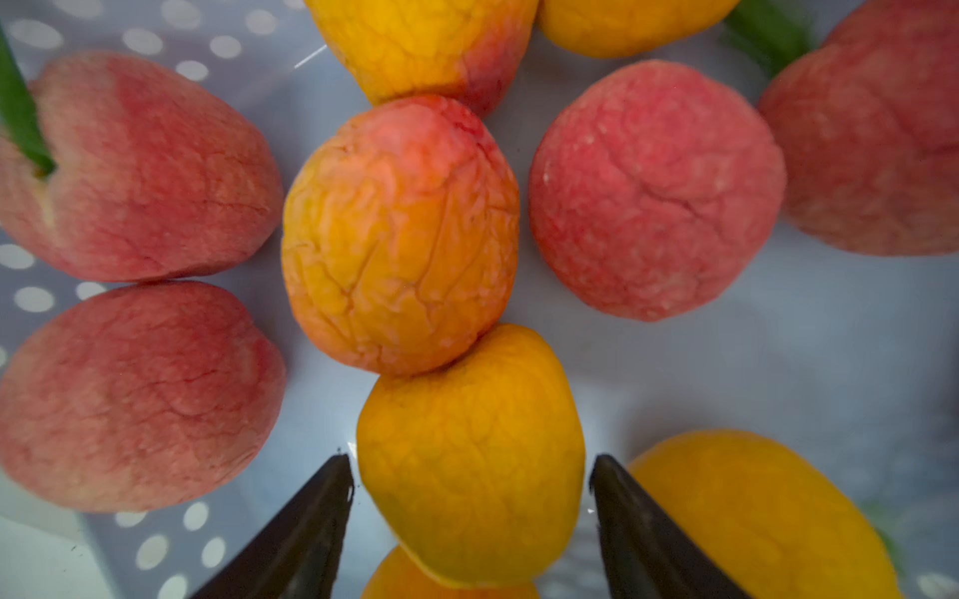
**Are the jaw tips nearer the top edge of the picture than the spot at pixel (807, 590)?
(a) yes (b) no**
a

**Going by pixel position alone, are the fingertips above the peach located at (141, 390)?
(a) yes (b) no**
b

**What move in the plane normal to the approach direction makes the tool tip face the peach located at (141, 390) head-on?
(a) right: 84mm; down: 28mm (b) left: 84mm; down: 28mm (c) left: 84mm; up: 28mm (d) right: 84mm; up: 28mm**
c

